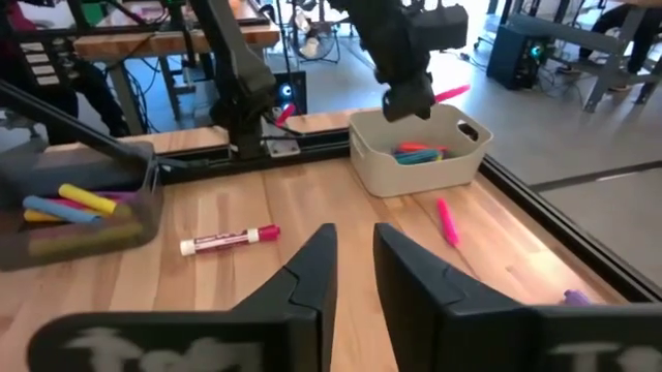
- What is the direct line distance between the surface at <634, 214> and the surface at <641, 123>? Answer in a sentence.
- A straight line from the surface at <634, 214> to the surface at <641, 123> would be 134 centimetres long.
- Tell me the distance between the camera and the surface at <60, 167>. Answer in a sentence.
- Looking through the camera, the surface at <60, 167> is about 47 centimetres away.
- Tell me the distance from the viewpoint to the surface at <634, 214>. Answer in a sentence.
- In this image, the depth of the surface at <634, 214> is roughly 171 centimetres.
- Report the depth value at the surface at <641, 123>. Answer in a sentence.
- The surface at <641, 123> appears at a camera distance of 255 centimetres.
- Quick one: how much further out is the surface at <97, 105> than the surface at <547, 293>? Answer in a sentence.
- The camera's distance to the surface at <97, 105> is greater than its distance to the surface at <547, 293> by 119 centimetres.
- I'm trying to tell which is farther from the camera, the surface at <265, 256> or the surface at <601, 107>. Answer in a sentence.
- Between the surface at <265, 256> and the surface at <601, 107>, the object deeper in the scene is the surface at <601, 107>.
